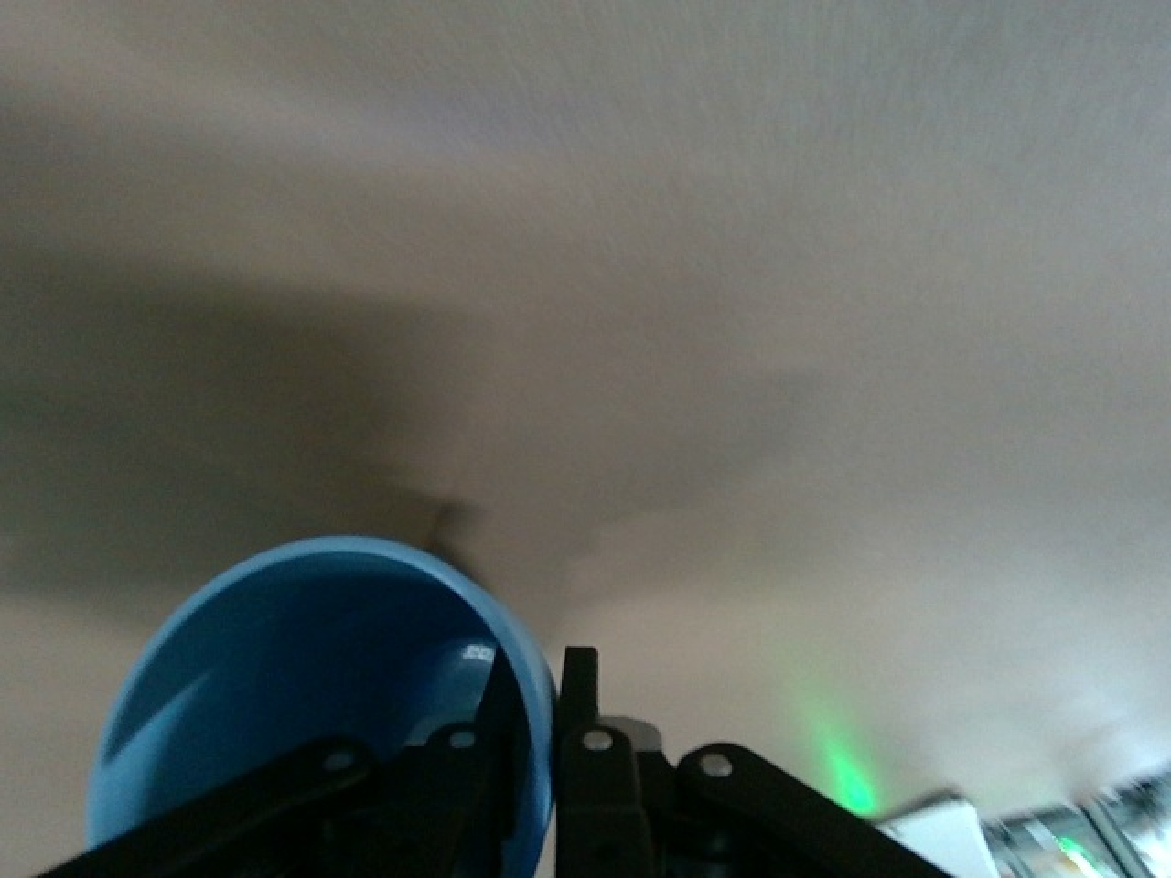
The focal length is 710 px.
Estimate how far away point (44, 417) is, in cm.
12.6
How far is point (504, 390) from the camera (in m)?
0.15
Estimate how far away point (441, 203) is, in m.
0.12
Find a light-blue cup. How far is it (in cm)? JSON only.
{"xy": [332, 635], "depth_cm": 16.6}
